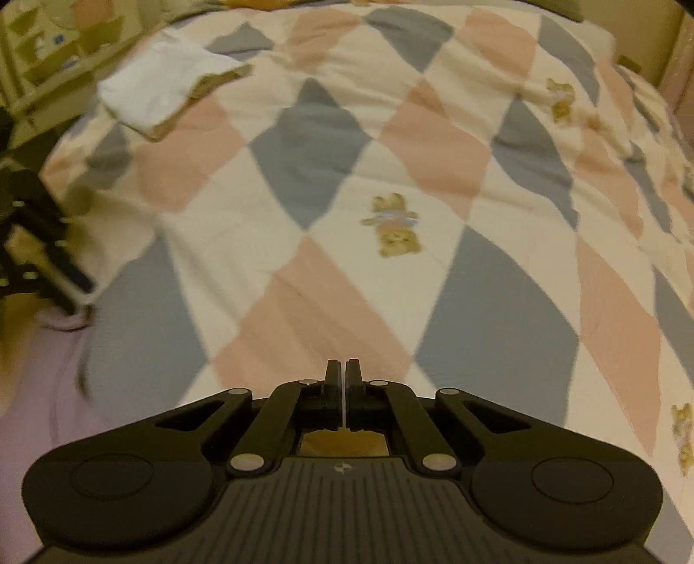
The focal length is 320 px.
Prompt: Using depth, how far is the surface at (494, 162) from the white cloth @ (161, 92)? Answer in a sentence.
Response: The white cloth @ (161, 92) lies at a distance from the surface at (494, 162) of about 17.0 inches.

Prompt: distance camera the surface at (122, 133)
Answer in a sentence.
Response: The surface at (122, 133) lies at roughly 12.2 inches from the camera.

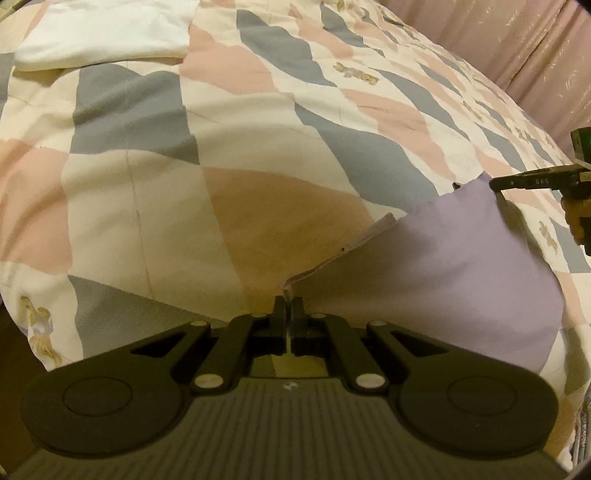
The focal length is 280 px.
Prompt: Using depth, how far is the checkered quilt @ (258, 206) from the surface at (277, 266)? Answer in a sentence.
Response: The surface at (277, 266) lies at a distance from the checkered quilt @ (258, 206) of about 2.0 inches.

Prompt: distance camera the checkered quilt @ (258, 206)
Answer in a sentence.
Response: The checkered quilt @ (258, 206) lies at roughly 8.6 inches from the camera.

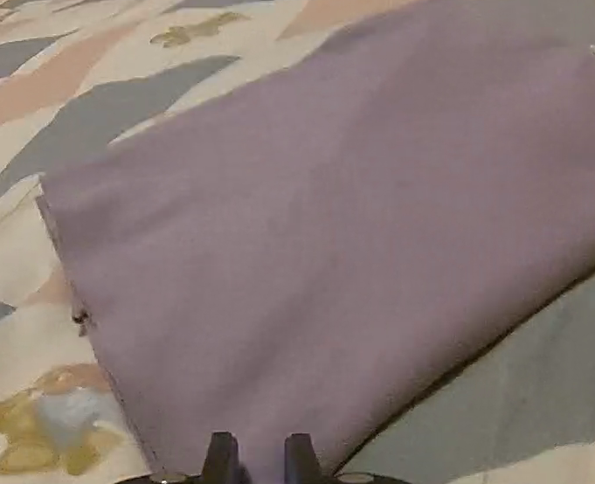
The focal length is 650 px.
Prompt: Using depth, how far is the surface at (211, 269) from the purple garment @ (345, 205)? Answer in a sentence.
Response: The purple garment @ (345, 205) lies at a distance from the surface at (211, 269) of about 2.0 inches.

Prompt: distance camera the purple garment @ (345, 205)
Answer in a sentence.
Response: The purple garment @ (345, 205) lies at roughly 8.8 inches from the camera.

